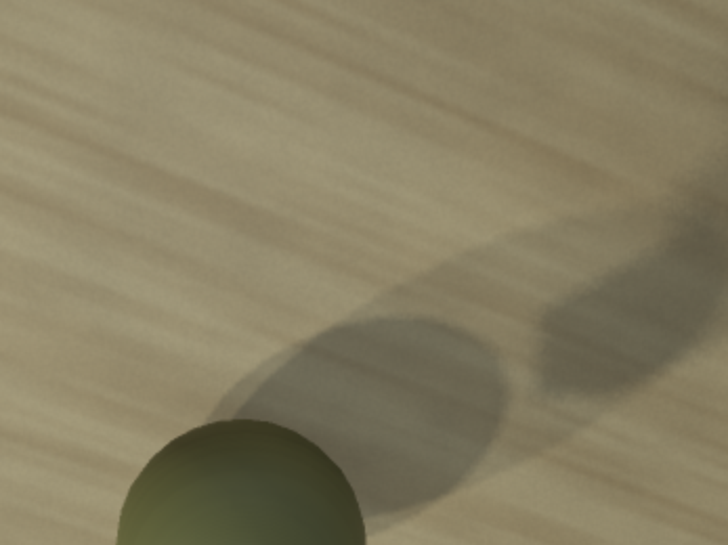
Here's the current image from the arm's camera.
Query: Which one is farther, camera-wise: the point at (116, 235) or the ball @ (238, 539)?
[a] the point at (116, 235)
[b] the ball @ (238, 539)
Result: [a] the point at (116, 235)
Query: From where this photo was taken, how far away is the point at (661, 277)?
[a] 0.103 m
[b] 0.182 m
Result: [b] 0.182 m
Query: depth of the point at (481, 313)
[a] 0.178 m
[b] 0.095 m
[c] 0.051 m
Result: [a] 0.178 m
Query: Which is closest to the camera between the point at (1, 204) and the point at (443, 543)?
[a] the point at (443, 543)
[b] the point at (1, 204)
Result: [b] the point at (1, 204)
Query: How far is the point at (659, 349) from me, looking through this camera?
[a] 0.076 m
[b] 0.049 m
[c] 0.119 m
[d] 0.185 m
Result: [d] 0.185 m
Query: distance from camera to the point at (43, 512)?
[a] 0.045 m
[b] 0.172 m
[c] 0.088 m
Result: [b] 0.172 m
